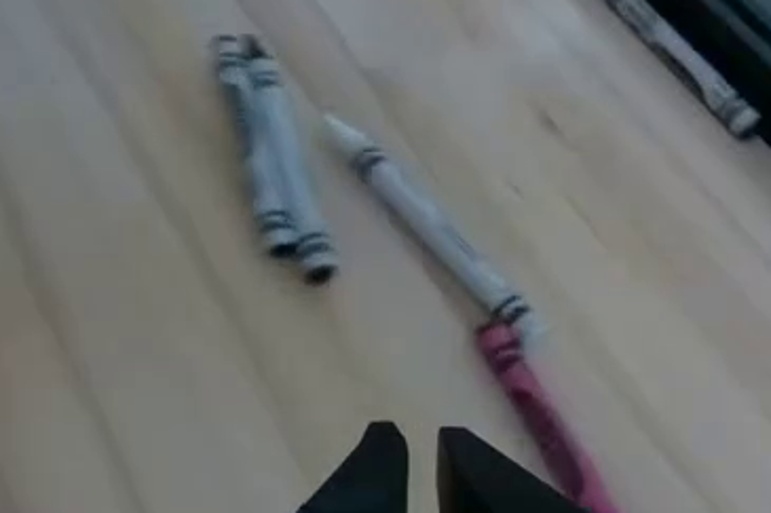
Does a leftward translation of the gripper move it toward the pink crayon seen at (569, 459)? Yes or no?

No.

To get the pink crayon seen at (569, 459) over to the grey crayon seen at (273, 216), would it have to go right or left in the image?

Left.

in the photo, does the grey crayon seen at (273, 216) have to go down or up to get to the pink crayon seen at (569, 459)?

Down.

